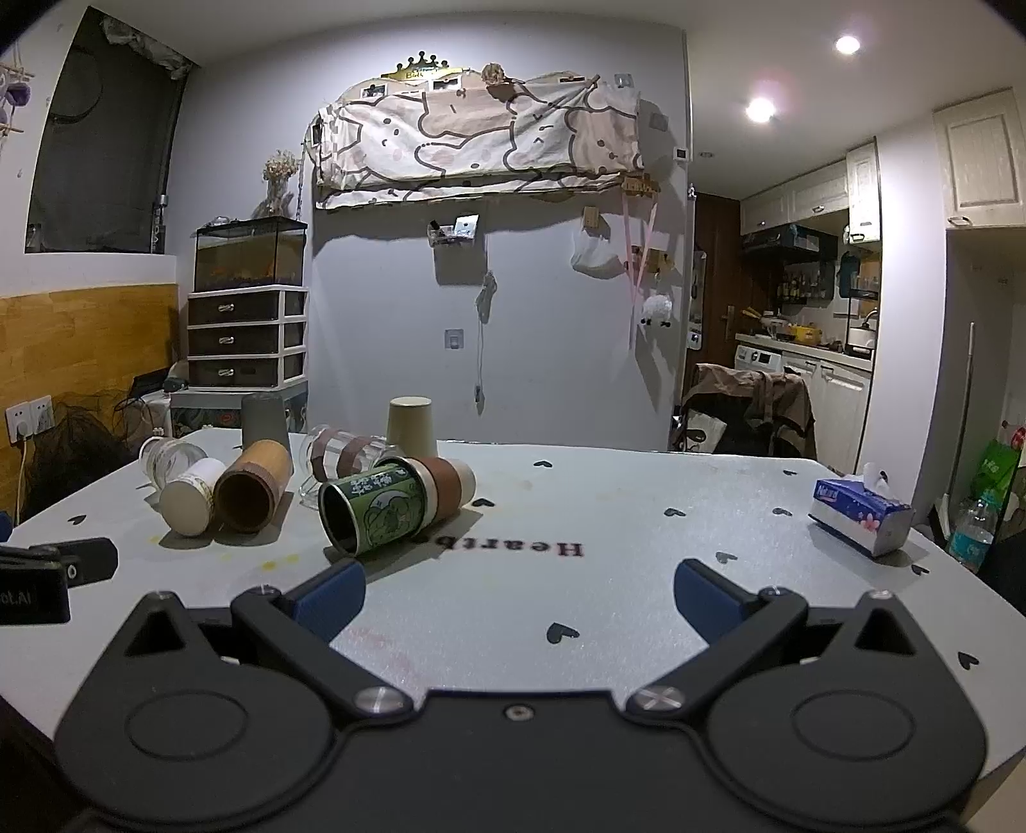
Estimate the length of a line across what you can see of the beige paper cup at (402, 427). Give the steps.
Actual size ≈ 6.1 cm
Edge pixels: (386, 427), (432, 427)
Apparent size = 432 - 386 = 46 px
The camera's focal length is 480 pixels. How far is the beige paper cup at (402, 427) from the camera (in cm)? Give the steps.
Distance = focal length * actual size / apparent size = 480 * 6.1 / 46 = 63.7 cm
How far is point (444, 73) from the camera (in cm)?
113.2
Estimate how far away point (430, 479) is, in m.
0.470
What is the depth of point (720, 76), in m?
1.342
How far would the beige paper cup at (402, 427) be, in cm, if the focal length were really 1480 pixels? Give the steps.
Distance = focal length * actual size / apparent size = 1480 * 6.1 / 46 = 196.3 cm
